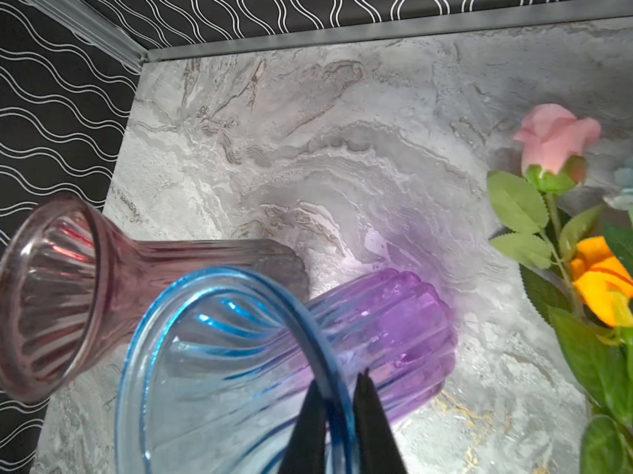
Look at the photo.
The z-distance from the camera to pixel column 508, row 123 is 0.275 m.
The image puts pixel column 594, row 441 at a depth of 0.179 m.
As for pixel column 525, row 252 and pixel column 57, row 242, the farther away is pixel column 525, row 252.
